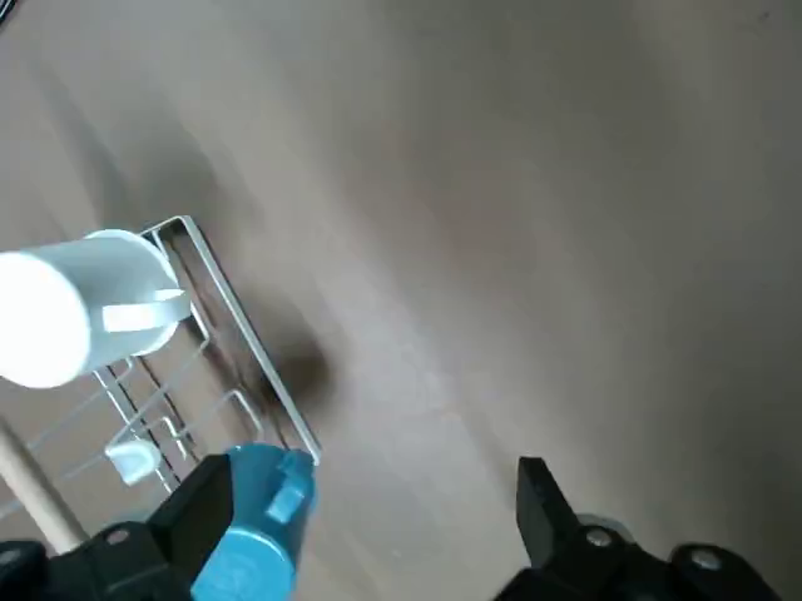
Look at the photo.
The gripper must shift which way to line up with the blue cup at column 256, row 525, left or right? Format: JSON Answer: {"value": "left"}
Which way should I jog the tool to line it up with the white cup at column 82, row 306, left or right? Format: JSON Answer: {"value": "left"}
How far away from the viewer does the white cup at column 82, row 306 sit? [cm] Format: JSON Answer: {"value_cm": 22}
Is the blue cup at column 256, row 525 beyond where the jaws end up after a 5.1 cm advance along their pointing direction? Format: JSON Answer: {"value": true}
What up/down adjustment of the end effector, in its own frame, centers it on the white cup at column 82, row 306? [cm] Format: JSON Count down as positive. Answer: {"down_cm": -4}
